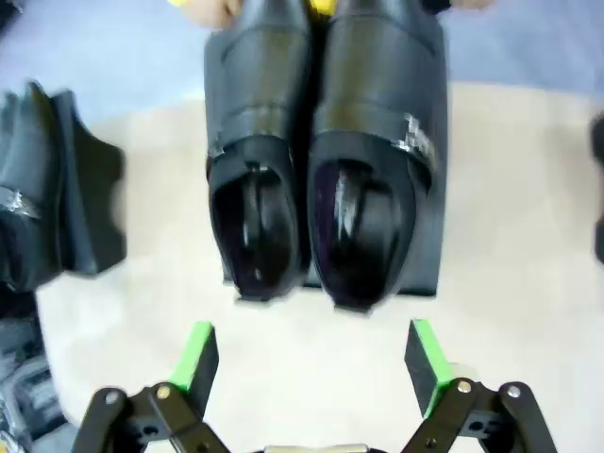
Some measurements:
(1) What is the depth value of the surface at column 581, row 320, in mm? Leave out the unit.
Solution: 296
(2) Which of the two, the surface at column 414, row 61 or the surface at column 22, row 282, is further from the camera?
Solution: surface at column 22, row 282
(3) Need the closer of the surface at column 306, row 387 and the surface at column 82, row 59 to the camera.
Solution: surface at column 306, row 387
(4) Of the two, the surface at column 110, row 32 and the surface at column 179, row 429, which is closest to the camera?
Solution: surface at column 179, row 429
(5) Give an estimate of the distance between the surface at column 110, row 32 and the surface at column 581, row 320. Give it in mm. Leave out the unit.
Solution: 2261
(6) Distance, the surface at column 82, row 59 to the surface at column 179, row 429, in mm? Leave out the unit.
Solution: 2283
